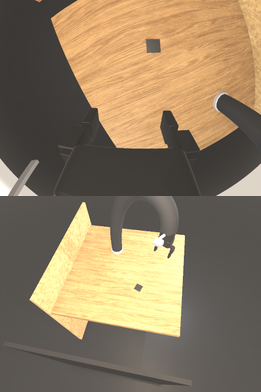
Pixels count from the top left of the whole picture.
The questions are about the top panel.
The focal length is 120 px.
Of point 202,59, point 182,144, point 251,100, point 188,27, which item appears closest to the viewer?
point 182,144

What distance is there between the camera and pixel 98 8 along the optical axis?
32.2 cm

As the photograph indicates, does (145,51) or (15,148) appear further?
(15,148)

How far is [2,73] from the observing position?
3.314ft

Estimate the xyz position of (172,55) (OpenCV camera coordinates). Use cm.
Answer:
(14.1, -14.5, 38.0)

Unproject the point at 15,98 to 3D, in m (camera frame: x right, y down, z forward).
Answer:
(-1.594, 0.011, 1.140)

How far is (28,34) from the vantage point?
888mm

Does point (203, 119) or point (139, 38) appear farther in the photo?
point (203, 119)

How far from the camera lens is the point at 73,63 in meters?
0.384

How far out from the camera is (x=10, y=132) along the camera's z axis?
1342mm

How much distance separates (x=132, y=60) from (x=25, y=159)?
276.0 centimetres

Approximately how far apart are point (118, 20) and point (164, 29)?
0.154 meters

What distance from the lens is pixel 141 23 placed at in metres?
0.344

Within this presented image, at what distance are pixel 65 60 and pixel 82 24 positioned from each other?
83.1 cm

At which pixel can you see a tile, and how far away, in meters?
[153, 45], 0.366 meters

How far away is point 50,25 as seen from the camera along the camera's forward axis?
0.889m

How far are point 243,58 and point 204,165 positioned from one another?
76.08 inches

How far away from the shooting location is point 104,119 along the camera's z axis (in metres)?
0.456
